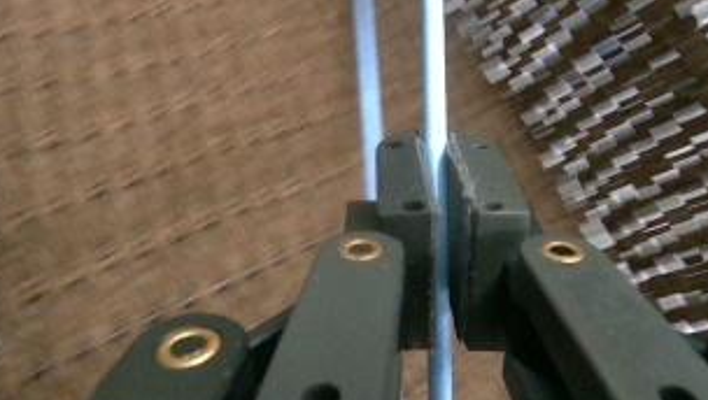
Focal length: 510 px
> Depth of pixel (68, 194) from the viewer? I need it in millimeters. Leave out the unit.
193
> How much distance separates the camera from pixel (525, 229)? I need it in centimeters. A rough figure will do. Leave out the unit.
8
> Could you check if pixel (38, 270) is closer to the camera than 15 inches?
Yes.
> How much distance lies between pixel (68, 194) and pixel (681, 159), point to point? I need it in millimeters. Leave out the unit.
237
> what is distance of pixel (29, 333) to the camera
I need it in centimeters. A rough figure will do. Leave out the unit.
17
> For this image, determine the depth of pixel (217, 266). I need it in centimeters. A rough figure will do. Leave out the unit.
19
